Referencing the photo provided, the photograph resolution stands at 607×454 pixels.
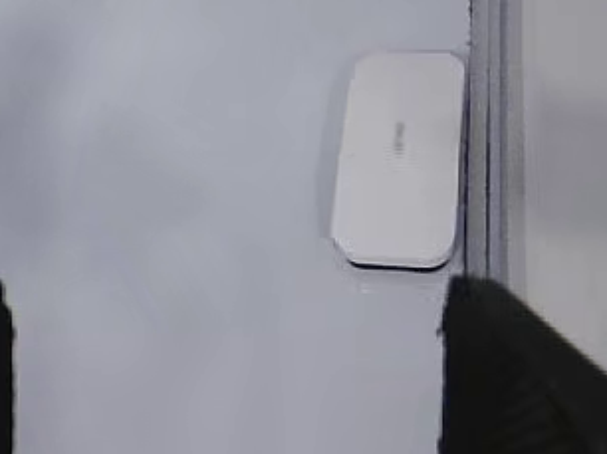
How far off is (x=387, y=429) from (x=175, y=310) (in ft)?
0.41

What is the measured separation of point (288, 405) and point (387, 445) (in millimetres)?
50

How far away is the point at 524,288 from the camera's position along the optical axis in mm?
496

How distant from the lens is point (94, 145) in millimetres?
574

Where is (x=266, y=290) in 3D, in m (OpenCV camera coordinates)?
(-0.019, 0.033, 0.510)

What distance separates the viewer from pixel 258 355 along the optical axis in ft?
1.61

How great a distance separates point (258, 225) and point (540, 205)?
0.484 ft

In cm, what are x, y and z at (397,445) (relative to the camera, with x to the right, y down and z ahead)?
(4.2, 9.8, 45.9)

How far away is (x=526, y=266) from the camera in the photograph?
0.50m

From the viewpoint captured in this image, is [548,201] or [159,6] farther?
[159,6]

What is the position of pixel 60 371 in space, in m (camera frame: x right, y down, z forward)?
(-0.125, 0.074, 0.503)

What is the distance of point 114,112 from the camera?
585 mm

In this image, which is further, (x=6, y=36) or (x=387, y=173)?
(x=6, y=36)

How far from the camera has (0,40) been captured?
0.63 m

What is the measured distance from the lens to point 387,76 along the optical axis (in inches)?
20.96

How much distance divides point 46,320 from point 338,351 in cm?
15.8

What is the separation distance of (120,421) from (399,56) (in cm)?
24.5

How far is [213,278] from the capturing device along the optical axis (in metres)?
0.52

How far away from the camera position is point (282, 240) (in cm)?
52.3

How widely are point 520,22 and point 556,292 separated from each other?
17.4 cm

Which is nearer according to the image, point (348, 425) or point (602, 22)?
point (348, 425)
